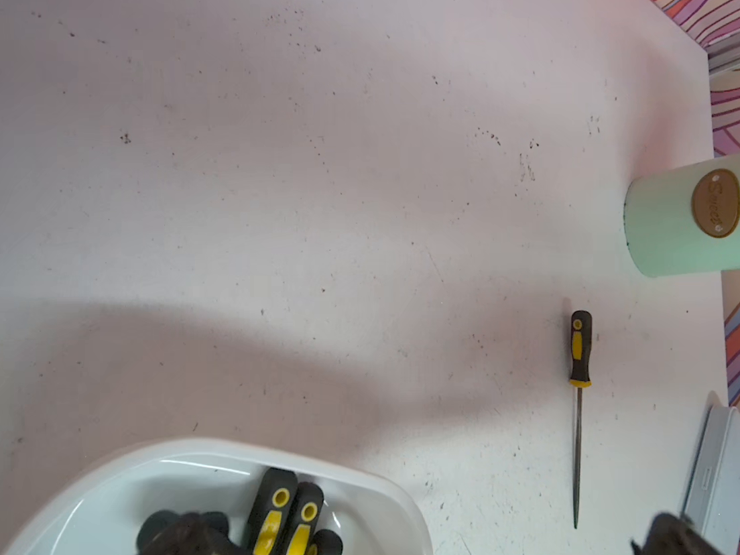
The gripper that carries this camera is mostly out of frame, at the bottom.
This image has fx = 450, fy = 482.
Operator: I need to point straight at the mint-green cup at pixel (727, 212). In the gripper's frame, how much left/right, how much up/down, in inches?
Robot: Right: 10.5 inches, down: 1.4 inches.
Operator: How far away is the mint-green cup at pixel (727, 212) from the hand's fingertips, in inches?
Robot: 16.4 inches.
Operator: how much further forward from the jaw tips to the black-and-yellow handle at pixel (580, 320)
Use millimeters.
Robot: 269 millimeters.
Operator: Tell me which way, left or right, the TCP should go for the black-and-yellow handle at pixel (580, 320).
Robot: Right.
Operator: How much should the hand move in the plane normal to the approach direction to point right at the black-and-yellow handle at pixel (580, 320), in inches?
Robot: Right: 5.3 inches, down: 4.4 inches.
